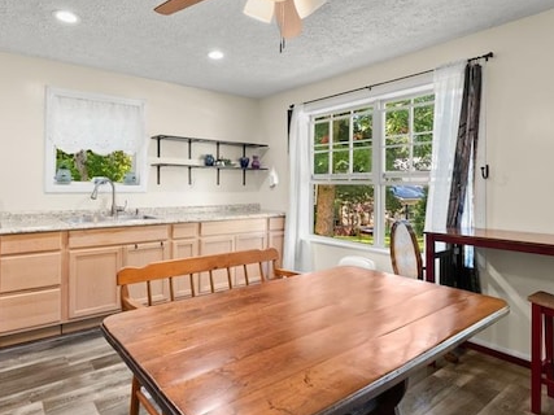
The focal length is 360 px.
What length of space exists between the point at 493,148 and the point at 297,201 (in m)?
1.92

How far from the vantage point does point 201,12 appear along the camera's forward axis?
2.31 metres

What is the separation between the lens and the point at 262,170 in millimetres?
4723

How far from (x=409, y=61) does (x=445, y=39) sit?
0.34 m

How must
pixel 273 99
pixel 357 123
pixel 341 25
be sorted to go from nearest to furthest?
pixel 341 25 < pixel 357 123 < pixel 273 99

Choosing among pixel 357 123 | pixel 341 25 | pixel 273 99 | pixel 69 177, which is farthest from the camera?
pixel 273 99

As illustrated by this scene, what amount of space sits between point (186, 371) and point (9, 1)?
98.8 inches

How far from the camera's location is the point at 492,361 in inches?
110

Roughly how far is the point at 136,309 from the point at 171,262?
0.36 metres

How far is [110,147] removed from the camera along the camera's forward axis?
3.48 meters

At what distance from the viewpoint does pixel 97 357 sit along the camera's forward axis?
8.13 ft

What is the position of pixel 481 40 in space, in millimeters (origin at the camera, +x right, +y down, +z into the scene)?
(1514, -1264, 2873)

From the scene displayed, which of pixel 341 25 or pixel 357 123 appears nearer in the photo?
pixel 341 25

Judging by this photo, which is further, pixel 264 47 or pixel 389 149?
pixel 389 149

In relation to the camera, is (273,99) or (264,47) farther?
(273,99)

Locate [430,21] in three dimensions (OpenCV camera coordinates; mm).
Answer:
(1057, -1320, 2633)

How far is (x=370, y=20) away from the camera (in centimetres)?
257

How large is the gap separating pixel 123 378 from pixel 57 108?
2473 millimetres

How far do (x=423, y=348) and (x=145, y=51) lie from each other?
2948mm

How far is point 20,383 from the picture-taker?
81.8 inches

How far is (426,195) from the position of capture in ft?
11.1

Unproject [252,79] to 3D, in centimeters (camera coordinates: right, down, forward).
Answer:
(-29, -141, 387)

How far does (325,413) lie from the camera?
0.81 m
